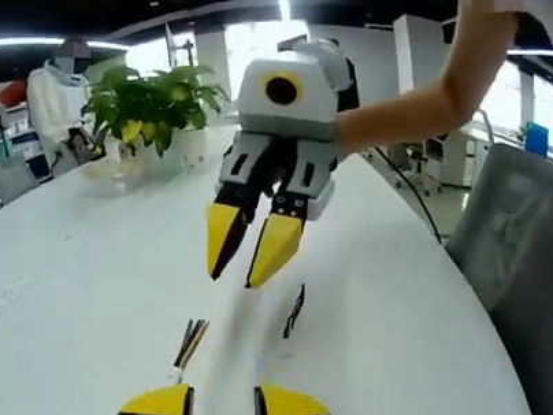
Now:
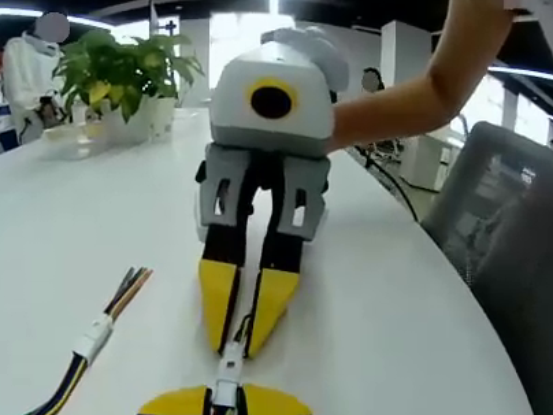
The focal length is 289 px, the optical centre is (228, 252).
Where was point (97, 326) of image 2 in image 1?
[171, 379]
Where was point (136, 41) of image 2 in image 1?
[159, 74]
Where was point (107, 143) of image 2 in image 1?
[142, 176]
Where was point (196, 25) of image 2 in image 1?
[211, 39]
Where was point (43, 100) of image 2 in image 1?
[71, 131]
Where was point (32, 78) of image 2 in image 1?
[58, 111]
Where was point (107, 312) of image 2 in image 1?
[177, 365]
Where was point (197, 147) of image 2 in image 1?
hidden
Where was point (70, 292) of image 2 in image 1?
[139, 341]
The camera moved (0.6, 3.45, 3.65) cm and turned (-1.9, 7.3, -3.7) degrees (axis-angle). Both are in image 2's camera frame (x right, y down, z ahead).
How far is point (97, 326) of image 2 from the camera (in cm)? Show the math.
Match in image 1: (171, 379)
Lens distortion: too large to triangulate
Depth ≈ 15.6 cm
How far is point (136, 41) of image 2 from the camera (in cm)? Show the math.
Match in image 1: (159, 74)
Lens distortion: too large to triangulate
Depth ≈ 53.0 cm
